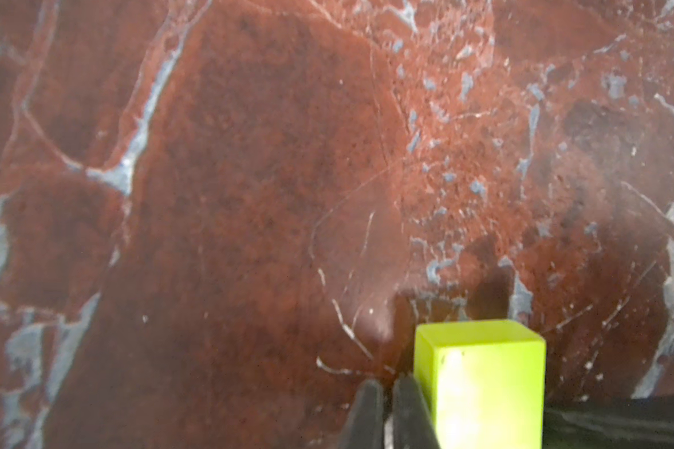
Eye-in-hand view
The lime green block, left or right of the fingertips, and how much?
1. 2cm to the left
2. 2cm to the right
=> 2. 2cm to the right
